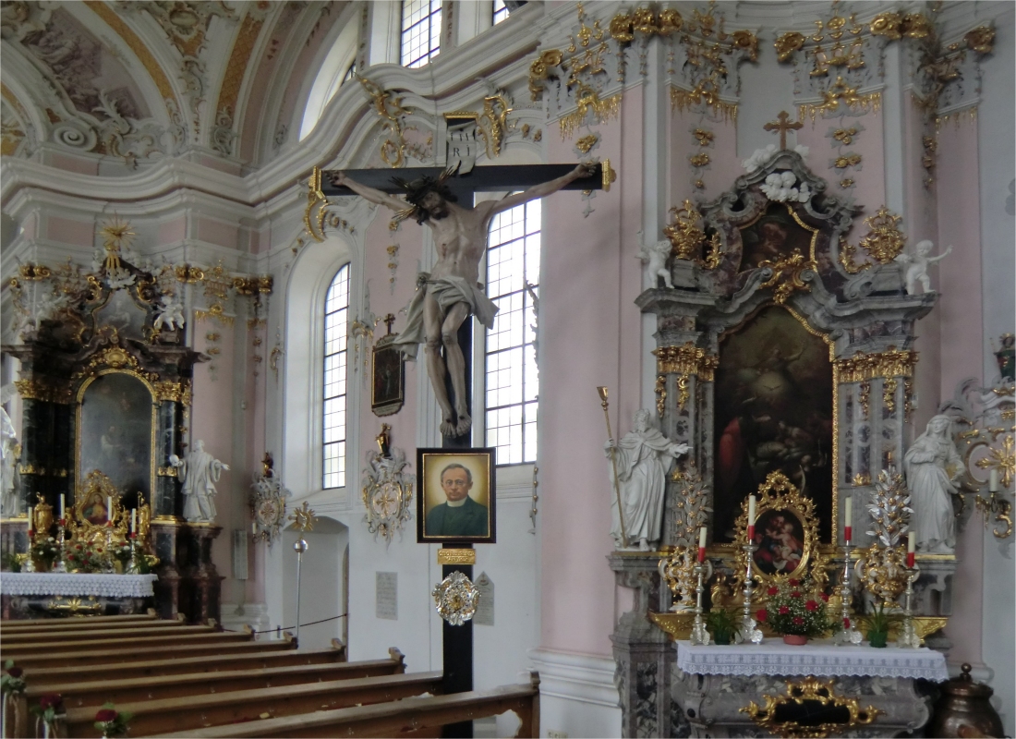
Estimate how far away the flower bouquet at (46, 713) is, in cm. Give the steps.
Edge pixels: (49, 693), (49, 738)
Real span ~ 21.7 cm
Span in the image = 738 - 693 = 45 px
Focal length ~ 1100 px
Distance from the camera = focal length * real span / span in the image = 1100 * 21.7 / 45 = 530.4 cm
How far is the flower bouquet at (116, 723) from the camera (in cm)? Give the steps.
Edge pixels: (95, 714), (127, 729)
Real span ~ 15.7 cm
Span in the image = sqrt((127 - 95)**2 + (729 - 714)**2) = 35 px
Distance from the camera = focal length * real span / span in the image = 1100 * 15.7 / 35 = 493.4 cm
